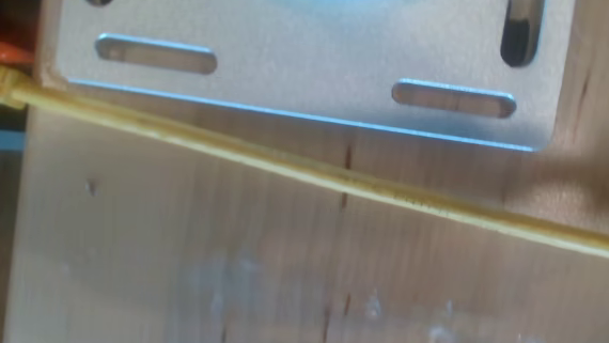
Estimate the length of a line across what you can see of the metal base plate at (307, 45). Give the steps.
Physical span ≈ 12.5 cm
Edges: (55, 61), (564, 61)
Apparent span = 564 − 55 = 509 px
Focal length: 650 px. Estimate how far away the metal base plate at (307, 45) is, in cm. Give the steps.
Distance from the camera = focal length × physical span / apparent span = 650 × 12.5 / 509 = 16.0 cm
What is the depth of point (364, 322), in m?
0.17
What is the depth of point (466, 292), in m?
0.17
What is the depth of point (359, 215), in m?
0.17
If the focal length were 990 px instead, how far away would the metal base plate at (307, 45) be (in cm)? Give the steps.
Distance from the camera = focal length × physical span / apparent span = 990 × 12.5 / 509 = 24.3 cm
